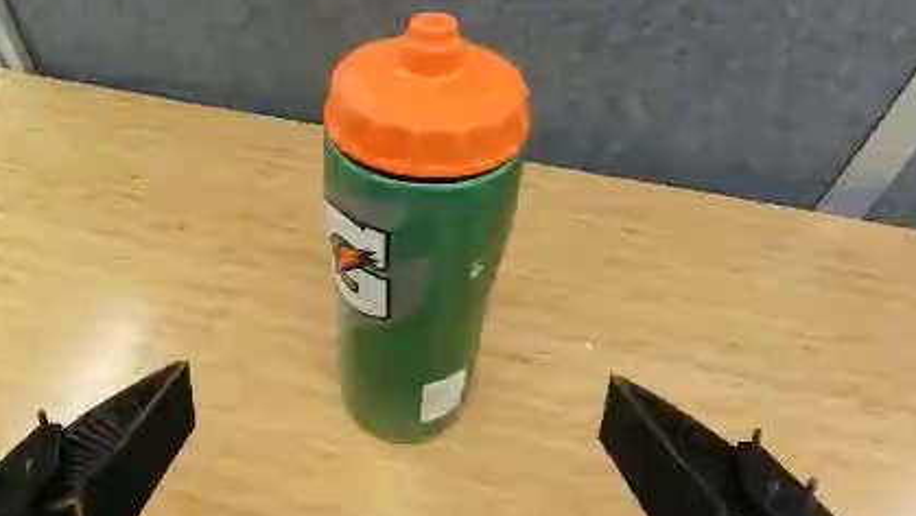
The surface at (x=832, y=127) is 6 centimeters above the table.
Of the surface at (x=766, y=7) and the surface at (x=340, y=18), the surface at (x=340, y=18) is lower.
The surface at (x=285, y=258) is 0 centimeters above the table.
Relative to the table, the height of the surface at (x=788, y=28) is 13 centimeters.
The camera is 29 centimeters above the table.
